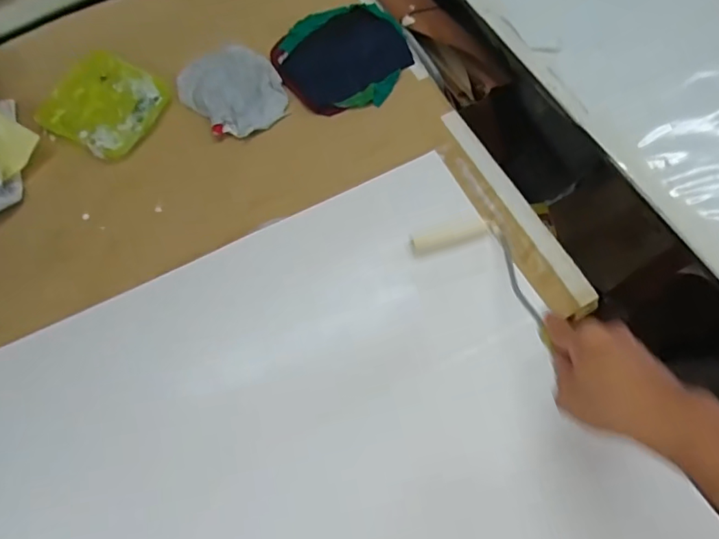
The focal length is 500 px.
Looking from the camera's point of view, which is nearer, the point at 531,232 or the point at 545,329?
the point at 545,329

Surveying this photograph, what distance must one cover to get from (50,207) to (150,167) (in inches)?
5.11

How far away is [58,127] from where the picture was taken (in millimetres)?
659

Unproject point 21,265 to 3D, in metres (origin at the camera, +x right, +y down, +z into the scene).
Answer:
(-0.402, -0.004, 0.590)

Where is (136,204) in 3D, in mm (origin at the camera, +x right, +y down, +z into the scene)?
(-280, -81, 622)

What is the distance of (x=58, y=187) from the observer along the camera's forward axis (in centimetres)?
62.6

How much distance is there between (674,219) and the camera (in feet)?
1.867

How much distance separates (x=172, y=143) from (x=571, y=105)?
517 mm

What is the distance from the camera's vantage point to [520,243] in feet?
1.997

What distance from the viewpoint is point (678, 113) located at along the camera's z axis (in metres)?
0.719

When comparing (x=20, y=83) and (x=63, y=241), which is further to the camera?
(x=20, y=83)

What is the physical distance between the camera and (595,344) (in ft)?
1.275

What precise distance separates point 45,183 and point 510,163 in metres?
0.799

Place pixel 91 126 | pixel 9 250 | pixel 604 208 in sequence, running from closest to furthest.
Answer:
pixel 9 250 < pixel 91 126 < pixel 604 208

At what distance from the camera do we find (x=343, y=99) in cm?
68.4

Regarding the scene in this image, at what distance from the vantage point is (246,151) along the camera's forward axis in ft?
2.152

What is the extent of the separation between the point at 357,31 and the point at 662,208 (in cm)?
46.7

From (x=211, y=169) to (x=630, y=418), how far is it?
1.762 ft

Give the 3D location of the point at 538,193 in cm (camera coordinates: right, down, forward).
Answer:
(36.3, -15.6, 101.0)

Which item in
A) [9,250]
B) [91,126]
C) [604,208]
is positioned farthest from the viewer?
[604,208]

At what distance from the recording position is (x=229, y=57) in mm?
705

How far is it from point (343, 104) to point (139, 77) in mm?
286

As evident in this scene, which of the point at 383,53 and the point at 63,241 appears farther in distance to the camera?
the point at 383,53
